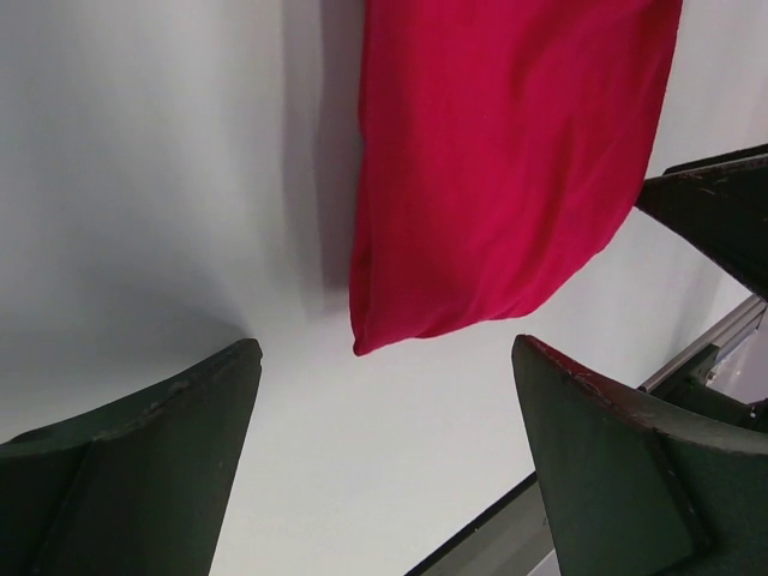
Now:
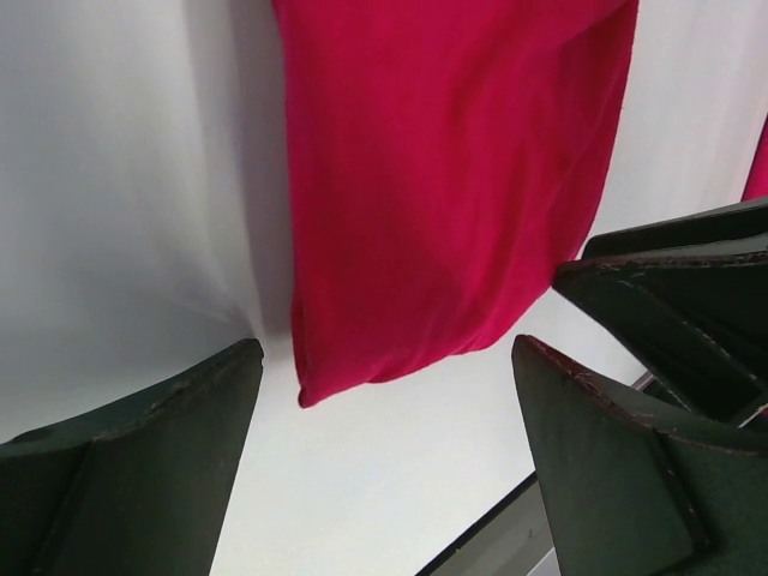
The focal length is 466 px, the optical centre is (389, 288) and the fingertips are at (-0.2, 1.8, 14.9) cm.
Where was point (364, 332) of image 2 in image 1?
[423, 283]
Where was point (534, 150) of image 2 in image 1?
[580, 126]
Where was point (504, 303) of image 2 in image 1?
[547, 269]
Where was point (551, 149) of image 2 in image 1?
[595, 126]
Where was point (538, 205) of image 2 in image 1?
[581, 179]
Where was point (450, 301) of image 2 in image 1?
[500, 262]
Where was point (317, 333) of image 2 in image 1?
[381, 279]
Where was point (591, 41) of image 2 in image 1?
[639, 20]
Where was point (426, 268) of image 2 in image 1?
[481, 226]
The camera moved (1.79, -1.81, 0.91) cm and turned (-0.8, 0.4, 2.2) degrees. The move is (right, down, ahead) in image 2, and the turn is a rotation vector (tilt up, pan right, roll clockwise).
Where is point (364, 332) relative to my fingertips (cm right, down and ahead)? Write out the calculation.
Same point in image 1: (423, 283)
Lens distortion: small
Without the rotation = (423, 283) rotated by (0.8, -0.4, -2.2) degrees = (419, 275)
Disparity in y = 275 - 332 = -57 px
Pixels from centre = 275 - 288 = -13 px
Depth = (focal length * move down - pixels from centre * move ahead) / disparity = (466 * (-1.81) - (-13) * 0.91) / (-57) = (-843.46 - (-11.83)) / (-57) = -831.63 / (-57) = 14.6 cm
Right of the camera = (x - centre x) * depth / focal length = (364 - 389) * 14.6 / 466 = -0.8 cm
Down from the camera = (y - centre y) * depth / focal length = (332 - 288) * 14.6 / 466 = 1.4 cm
Offset = (right, down, depth) - fingertips = (-0.8, 1.4, 14.6) - (-0.2, 1.8, 14.9) = (-0.6, -0.4, -0.3) cm
Between the fingers? yes
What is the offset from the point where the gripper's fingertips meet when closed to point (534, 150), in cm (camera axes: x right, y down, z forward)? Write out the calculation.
Same point in image 1: (580, 126)
Lens distortion: small
Without the rotation = (580, 126) rotated by (0.8, -0.4, -2.2) degrees = (571, 112)
Disparity in y = 112 - 150 = -38 px
Pixels from centre = 112 - 288 = -176 px
Depth = (focal length * move down - pixels from centre * move ahead) / disparity = (466 * (-1.81) - (-176) * 0.91) / (-38) = (-843.46 - (-160.16)) / (-38) = -683.3 / (-38) = 18.0 cm
Right of the camera = (x - centre x) * depth / focal length = (534 - 389) * 18.0 / 466 = 5.6 cm
Down from the camera = (y - centre y) * depth / focal length = (150 - 288) * 18.0 / 466 = -5.3 cm
Offset = (right, down, depth) - fingertips = (5.6, -5.3, 18.0) - (-0.2, 1.8, 14.9) = (5.8, -7.1, 3.1) cm
Between the fingers? no
